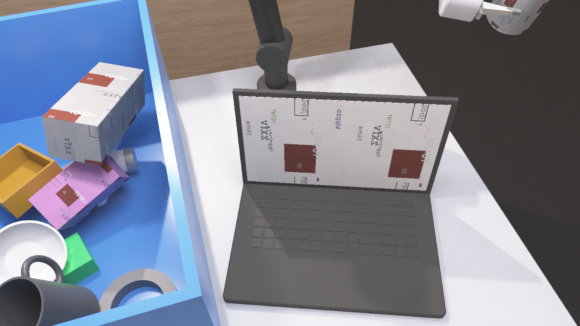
Looking at this photo, what's the depth of the laptop at (338, 202) (millimetres)?
Answer:
773 millimetres
Could you estimate how far the tray at (20, 172) is from the camera (millimetres)?
Answer:
807 millimetres
Tell me: the block at (78, 260) or the mug at (54, 296), which is nearer the camera?
Answer:
the mug
What's the camera depth reading for the spot at pixel (476, 180) (millimetres)?
Answer:
814 millimetres
Guess how far the spot at pixel (406, 280) is from the lens. Answer in millimetres.
Answer:
681 millimetres
How distant is the spot at pixel (28, 325) from the block at (78, 260) (millimetres)?
Answer:
104 millimetres
